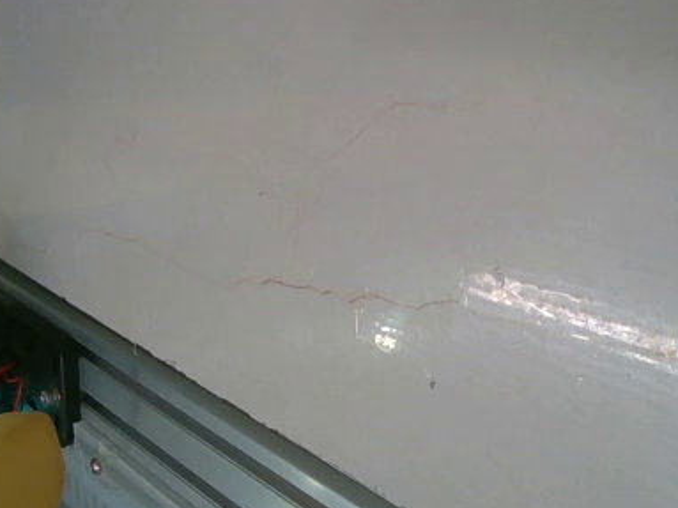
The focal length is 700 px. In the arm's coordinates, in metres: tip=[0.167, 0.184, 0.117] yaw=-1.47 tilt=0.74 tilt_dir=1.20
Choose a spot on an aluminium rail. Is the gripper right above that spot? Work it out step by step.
Aluminium rail: pixel (275, 485)
Going straight down, the gripper lands at: (670, 283)
Gap right in the image ≈ -0.160 m
Gap up in the image ≈ -0.120 m
Image right, in the arm's axes = (cos(yaw), sin(yaw)) = (cos(-1.47), sin(-1.47)) = (0.101, -0.995)
Image up, in the arm's axes = (-sin(yaw), cos(yaw)) = (0.995, 0.101)
Move = gap right · image right + gap up · image up = -0.160 · (0.101, -0.995) + (-0.120) · (0.995, 0.101) = (-0.136, 0.147) m
New position = tip + move = (0.167, 0.184) + (-0.136, 0.147) = (0.031, 0.331) m
Length of the move = √((-0.136)² + 0.147²) = 0.200 m
Lined up (within 0.02 m)? 0.200 ≥ 0.02, so no
